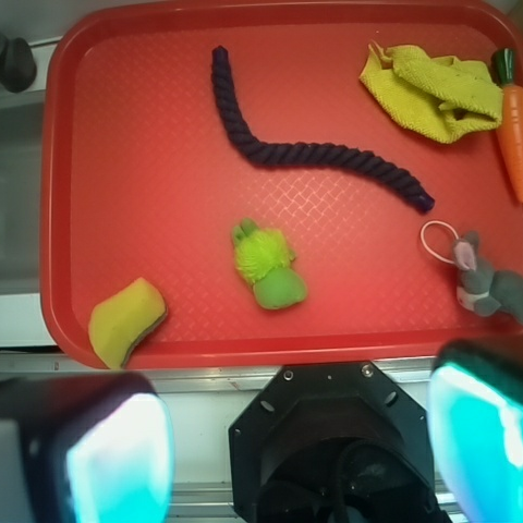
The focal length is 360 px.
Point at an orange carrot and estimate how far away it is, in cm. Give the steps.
Location: (514, 131)
Opposite edges: (505, 49), (521, 202)
Apparent size = √((521 − 505)² + (202 − 49)²) = 154 px
Real size ≈ 13.2 cm
Distance from the camera = focal length × real size ÷ apparent size = 360 × 13.2 ÷ 154 = 30.9 cm
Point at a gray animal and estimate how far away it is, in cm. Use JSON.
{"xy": [490, 286], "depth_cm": 26.6}
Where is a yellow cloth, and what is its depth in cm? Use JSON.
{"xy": [430, 93], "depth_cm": 28.4}
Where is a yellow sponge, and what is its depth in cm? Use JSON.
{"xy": [125, 319], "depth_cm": 26.1}
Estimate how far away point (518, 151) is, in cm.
28.8
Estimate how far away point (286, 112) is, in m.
0.301
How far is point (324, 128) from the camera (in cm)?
30.1
